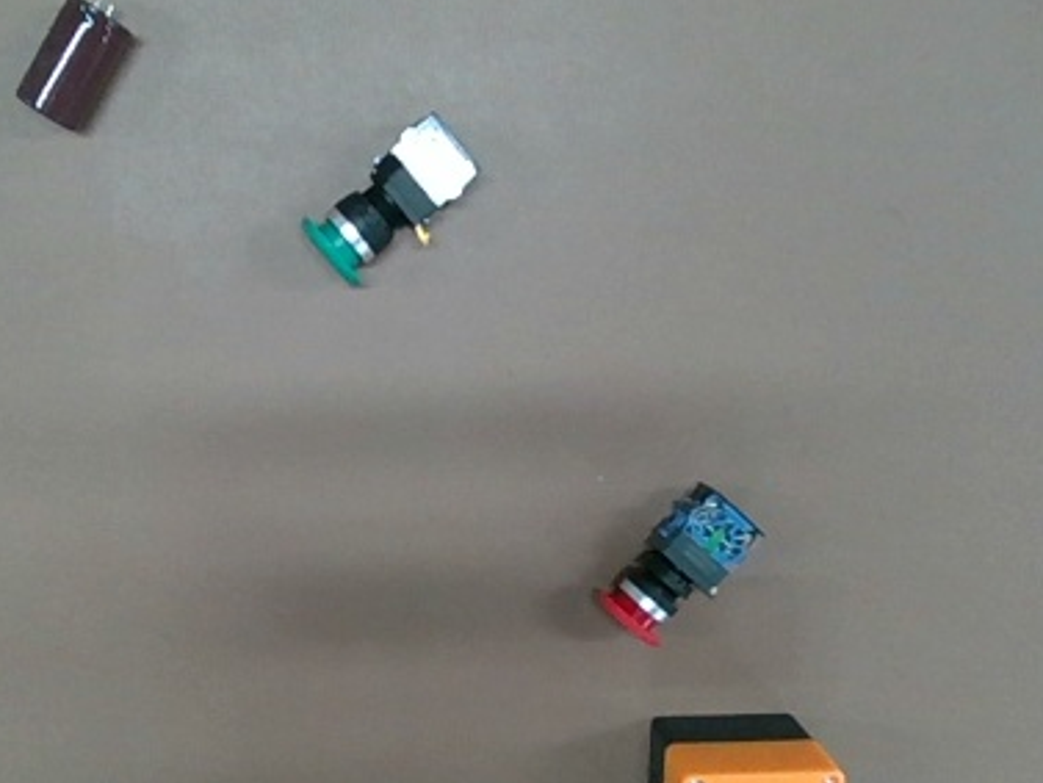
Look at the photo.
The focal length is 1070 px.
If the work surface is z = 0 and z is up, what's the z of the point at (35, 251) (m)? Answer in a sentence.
It's 0.000 metres up.
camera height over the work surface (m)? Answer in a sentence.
It's 0.516 metres up.
